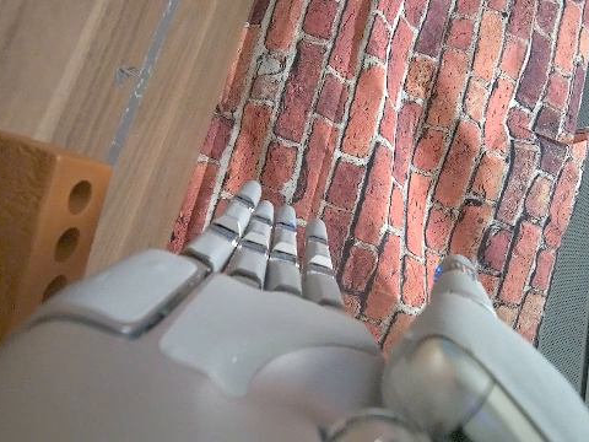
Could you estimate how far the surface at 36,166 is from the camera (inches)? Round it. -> 6 in
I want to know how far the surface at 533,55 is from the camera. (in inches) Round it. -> 25 in
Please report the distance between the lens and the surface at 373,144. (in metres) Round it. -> 0.55 m
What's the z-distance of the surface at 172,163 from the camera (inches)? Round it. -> 16 in
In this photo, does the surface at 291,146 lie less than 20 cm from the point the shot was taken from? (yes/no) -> no
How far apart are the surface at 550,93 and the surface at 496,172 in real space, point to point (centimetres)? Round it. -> 26 cm
